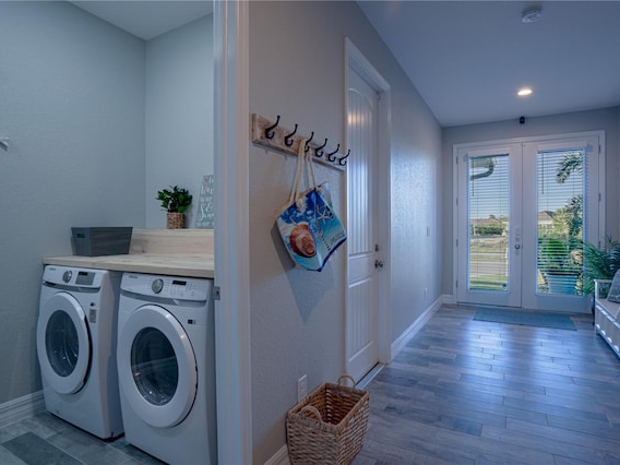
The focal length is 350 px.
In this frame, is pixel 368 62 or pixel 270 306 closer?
pixel 270 306

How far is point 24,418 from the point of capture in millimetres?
2151

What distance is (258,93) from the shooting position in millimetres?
1444

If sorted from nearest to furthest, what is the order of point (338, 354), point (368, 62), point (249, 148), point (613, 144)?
point (249, 148), point (338, 354), point (368, 62), point (613, 144)

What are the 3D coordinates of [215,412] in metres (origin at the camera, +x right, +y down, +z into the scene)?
(-0.39, 0.74, 1.48)

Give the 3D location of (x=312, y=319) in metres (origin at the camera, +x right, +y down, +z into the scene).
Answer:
(0.02, 0.45, 1.82)

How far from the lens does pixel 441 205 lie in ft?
16.7

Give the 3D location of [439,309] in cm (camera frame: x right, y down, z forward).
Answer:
(178, 106, 479)

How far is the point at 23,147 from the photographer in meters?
2.23

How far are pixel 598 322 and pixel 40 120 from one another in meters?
5.03

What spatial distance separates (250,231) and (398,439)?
1.37m

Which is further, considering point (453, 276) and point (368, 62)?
point (453, 276)

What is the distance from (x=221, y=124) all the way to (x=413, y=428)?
184 centimetres

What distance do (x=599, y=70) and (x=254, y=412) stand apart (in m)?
4.13

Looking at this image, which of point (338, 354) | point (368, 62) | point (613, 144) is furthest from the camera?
point (613, 144)

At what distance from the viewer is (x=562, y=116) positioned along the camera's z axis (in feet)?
14.5

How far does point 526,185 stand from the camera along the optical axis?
460 centimetres

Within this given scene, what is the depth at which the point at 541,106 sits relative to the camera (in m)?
4.19

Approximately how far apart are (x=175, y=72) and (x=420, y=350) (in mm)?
3092

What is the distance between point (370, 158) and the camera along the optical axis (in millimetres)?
2766

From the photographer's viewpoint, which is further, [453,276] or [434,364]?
[453,276]

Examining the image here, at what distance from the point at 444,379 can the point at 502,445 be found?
793 millimetres

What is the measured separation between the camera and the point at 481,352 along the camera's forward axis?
10.2 ft
